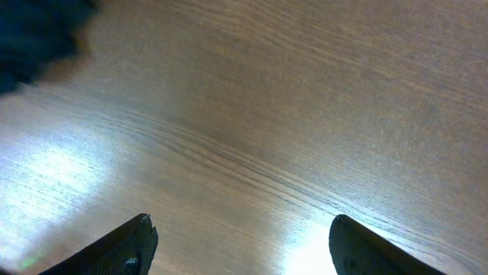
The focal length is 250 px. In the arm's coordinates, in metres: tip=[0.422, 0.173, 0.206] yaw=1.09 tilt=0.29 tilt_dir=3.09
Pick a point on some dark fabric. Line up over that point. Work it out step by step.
Dark fabric: at (40, 22)
Going straight down, the gripper lands at: (264, 137)
Gap right in the image ≈ -0.293 m
Gap up in the image ≈ 0.145 m
Image right, in the arm's axes = (cos(yaw), sin(yaw)) = (cos(1.09), sin(1.09)) = (0.462, 0.887)
Image up, in the arm's axes = (-sin(yaw), cos(yaw)) = (-0.887, 0.462)
Move = gap right × image right + gap up × image up = -0.293 × (0.462, 0.887) + 0.145 × (-0.887, 0.462) = (-0.264, -0.193) m
Goal = tip + move = (0.422, 0.173) + (-0.264, -0.193) = (0.158, -0.020) m
Distance to move = √((-0.264)² + (-0.193)²) = 0.327 m
Lined up before moving (within 0.02 m)? 0.327 ≥ 0.02, so no
